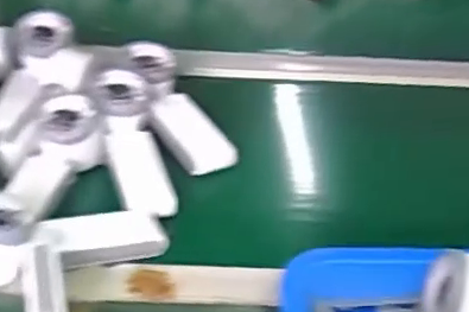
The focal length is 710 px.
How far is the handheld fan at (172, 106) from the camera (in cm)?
70.5
